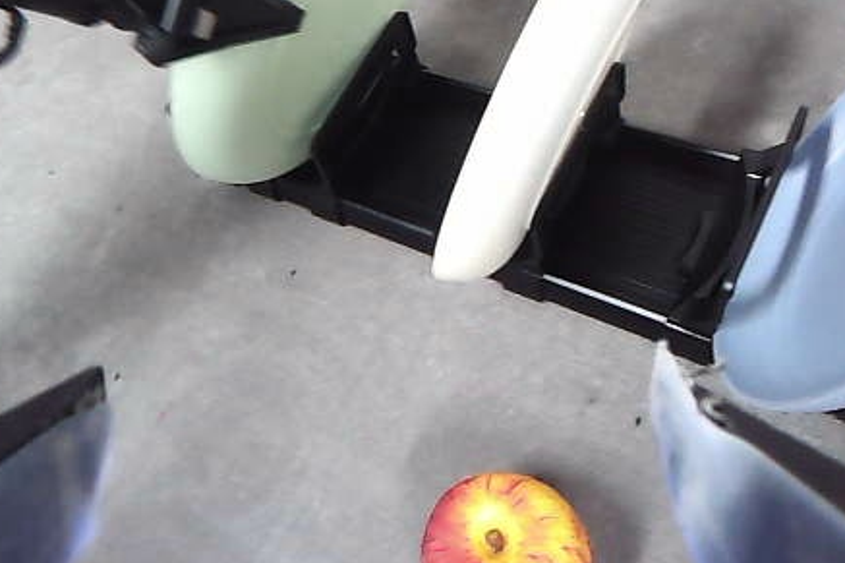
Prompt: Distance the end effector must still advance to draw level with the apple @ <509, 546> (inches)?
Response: 6.8 inches

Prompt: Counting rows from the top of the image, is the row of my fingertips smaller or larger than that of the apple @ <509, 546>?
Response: smaller

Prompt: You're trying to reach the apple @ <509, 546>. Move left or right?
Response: right

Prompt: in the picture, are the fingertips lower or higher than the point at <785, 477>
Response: higher

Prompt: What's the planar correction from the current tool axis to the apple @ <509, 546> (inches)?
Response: 2.0 inches right, 7.2 inches down

